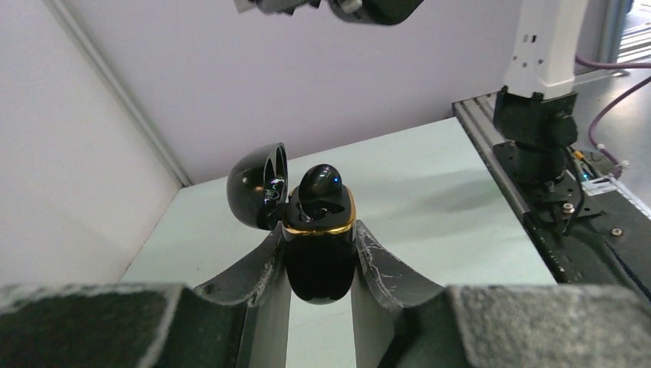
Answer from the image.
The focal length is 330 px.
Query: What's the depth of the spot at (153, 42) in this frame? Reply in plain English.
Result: 70.5 cm from the camera.
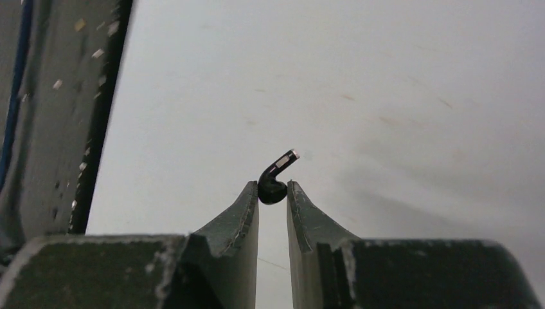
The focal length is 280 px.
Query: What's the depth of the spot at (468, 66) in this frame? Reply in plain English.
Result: 17.7 cm from the camera.
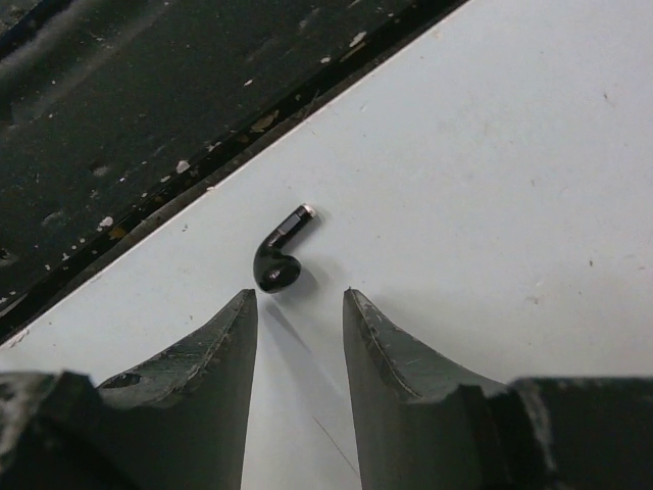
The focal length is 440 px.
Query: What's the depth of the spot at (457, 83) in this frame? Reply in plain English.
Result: 14.0 cm from the camera.
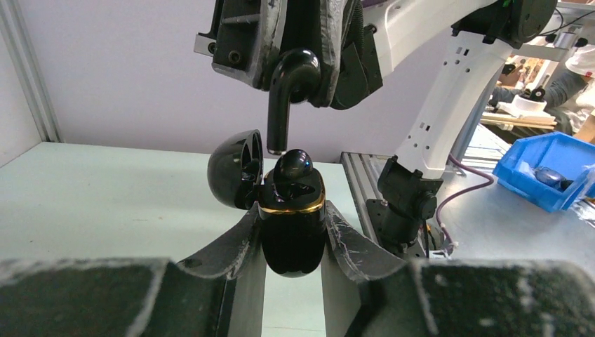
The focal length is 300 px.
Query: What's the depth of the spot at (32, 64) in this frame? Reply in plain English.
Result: 64.5 cm from the camera.
